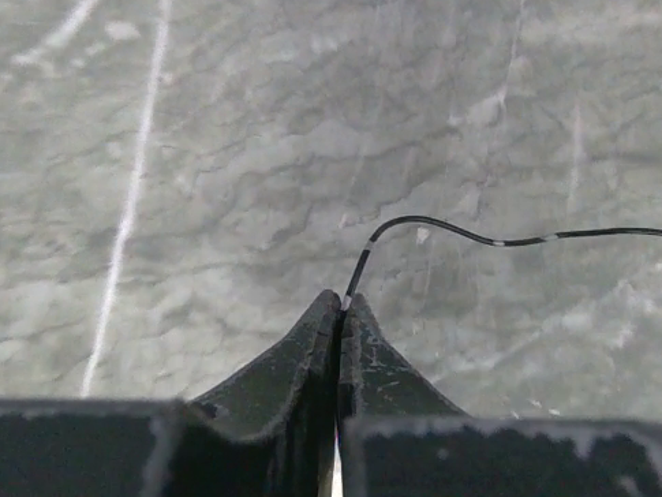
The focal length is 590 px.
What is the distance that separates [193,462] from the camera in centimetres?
3.6

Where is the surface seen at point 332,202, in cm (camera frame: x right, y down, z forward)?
(0.1, -1.3, 17.1)

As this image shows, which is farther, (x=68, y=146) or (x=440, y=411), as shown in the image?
(x=68, y=146)

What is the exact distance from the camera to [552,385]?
17.2 cm

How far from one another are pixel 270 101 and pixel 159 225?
0.050 meters

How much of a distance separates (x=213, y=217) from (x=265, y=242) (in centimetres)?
1.7

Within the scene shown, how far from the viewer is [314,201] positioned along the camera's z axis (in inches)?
6.76

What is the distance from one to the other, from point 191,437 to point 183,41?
154 millimetres

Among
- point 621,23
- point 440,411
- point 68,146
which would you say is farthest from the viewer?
point 68,146

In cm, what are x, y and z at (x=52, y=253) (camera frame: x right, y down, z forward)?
(-8.5, 0.1, 18.4)

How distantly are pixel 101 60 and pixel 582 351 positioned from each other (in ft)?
0.536

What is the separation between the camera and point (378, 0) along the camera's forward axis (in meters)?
0.160

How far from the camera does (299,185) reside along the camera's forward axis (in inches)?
6.75

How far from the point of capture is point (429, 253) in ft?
0.557

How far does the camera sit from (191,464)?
0.118ft

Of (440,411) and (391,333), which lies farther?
(391,333)

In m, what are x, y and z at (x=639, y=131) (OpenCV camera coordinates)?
(0.086, -0.032, 0.157)

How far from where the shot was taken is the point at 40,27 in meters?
0.174

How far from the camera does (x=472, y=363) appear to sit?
0.173 metres

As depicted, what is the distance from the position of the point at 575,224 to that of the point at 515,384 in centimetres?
5.0

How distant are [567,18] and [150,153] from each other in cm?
12.4

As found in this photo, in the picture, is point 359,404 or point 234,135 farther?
point 234,135

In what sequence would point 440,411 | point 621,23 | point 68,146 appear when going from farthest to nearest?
point 68,146, point 621,23, point 440,411
